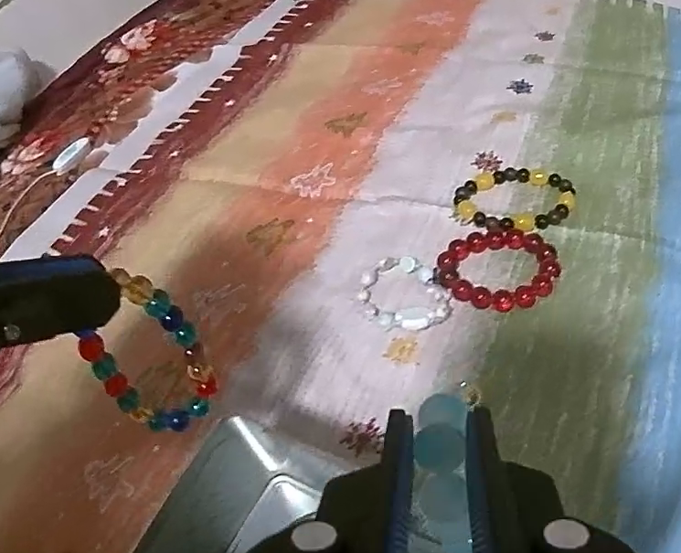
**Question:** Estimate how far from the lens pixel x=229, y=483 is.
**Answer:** approx. 9.7 inches

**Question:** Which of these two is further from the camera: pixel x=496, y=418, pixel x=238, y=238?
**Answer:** pixel x=238, y=238

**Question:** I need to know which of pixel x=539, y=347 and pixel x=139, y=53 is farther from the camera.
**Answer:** pixel x=139, y=53

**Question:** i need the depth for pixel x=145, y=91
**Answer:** approx. 25.4 inches

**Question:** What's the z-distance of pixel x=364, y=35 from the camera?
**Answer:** approx. 24.0 inches

